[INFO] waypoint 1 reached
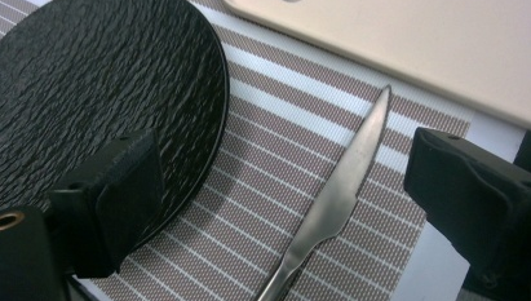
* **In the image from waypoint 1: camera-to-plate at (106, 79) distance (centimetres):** 20.5
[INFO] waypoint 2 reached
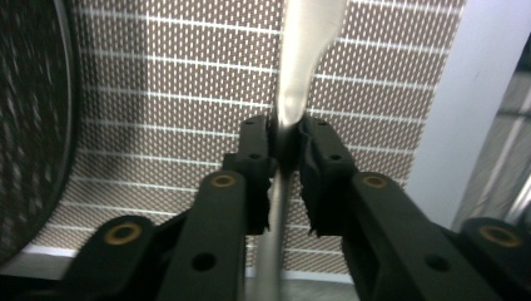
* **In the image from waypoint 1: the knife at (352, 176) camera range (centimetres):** 16.7
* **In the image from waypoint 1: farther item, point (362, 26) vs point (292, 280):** point (362, 26)
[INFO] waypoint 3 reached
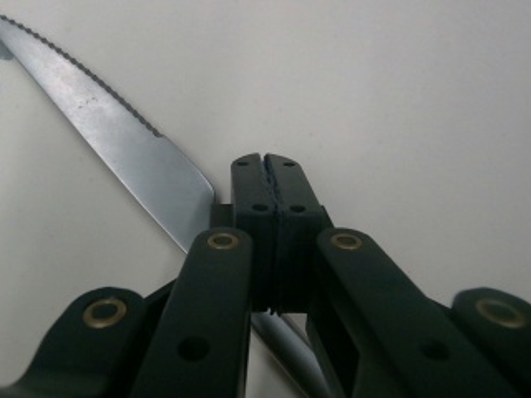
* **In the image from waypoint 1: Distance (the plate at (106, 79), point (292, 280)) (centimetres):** 18.9
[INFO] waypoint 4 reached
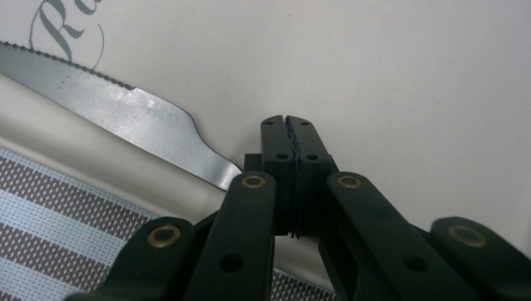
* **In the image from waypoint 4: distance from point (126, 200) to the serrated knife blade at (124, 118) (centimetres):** 3.3
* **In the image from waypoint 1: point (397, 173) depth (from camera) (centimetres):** 16.5
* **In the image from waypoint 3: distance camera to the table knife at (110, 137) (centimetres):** 11.5
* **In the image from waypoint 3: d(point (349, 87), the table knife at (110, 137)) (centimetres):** 8.4
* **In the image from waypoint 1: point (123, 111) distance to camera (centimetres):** 19.7
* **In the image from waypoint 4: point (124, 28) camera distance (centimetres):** 11.2
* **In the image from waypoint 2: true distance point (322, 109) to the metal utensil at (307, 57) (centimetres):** 2.0
